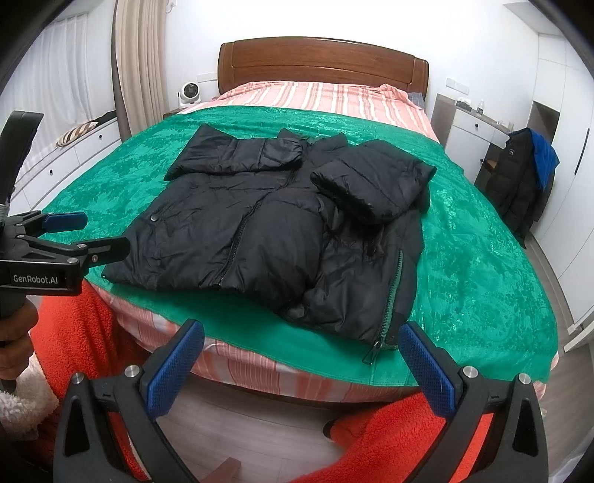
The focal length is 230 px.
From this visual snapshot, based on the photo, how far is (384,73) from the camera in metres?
1.497

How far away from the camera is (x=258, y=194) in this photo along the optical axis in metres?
0.385

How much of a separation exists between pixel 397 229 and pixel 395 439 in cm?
29.3

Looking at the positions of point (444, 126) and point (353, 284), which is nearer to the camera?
point (353, 284)

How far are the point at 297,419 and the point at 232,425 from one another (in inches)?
8.41

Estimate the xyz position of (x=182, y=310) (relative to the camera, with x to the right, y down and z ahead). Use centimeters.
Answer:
(-15.8, 7.5, 27.8)

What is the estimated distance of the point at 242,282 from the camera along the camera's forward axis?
8.12 inches

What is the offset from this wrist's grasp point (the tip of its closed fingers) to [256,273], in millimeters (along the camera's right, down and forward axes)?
(-41, -19, 85)

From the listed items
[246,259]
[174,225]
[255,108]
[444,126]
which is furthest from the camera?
[444,126]

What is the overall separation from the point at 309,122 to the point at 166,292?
1.000 meters

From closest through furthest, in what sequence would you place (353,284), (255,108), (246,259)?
(246,259), (353,284), (255,108)

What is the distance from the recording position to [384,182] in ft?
1.139

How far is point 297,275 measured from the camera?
238mm

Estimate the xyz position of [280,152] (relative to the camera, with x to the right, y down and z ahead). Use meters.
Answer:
(-0.040, -0.238, 0.487)

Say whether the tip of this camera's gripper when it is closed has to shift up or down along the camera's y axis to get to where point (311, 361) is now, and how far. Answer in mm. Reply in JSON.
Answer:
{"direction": "down", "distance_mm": 90}

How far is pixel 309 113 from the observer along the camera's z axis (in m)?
1.137

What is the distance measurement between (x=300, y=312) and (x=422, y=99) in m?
2.318

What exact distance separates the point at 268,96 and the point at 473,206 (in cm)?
158.3

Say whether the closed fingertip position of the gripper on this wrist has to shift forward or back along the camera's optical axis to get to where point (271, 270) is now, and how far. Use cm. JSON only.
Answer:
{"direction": "forward", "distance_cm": 9.4}

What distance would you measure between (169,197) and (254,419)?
2.210 ft

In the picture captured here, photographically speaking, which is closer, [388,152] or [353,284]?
[353,284]

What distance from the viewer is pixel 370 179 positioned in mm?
330

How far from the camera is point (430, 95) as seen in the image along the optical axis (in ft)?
5.388

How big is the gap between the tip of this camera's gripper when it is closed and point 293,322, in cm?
14.2

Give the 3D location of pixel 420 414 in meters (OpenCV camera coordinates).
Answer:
(0.147, 0.191, 0.193)

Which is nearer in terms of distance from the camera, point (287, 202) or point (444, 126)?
point (287, 202)

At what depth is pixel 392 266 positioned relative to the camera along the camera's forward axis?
0.273 meters
